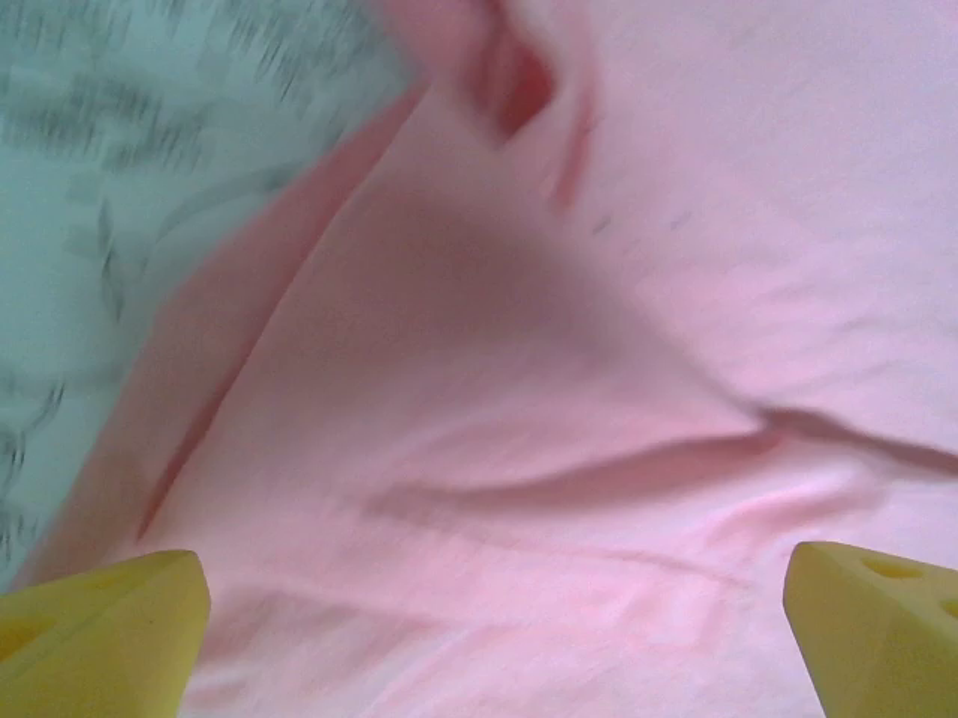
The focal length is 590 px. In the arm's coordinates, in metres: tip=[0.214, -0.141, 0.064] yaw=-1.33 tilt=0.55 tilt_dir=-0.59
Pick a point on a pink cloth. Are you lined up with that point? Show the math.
Pink cloth: at (460, 494)
Spot straight below the gripper: (400, 481)
Offset right in the image ≈ 0.015 m
Offset up in the image ≈ -0.006 m
Image right, in the arm's axes = (cos(yaw), sin(yaw)) = (cos(-1.33), sin(-1.33)) = (0.238, -0.971)
Image up, in the arm's axes = (-sin(yaw), cos(yaw)) = (0.971, 0.238)
Move = offset right * image right + offset up * image up = 0.015 * (0.238, -0.971) + (-0.006) * (0.971, 0.238) = (-0.002, -0.016) m
Goal = tip + move = (0.214, -0.141) + (-0.002, -0.016) = (0.212, -0.157) m
Distance to move = sqrt((-0.002)^2 + (-0.016)^2) = 0.016 m
Lined up (within 0.02 m)? 0.016 < 0.02, so yes
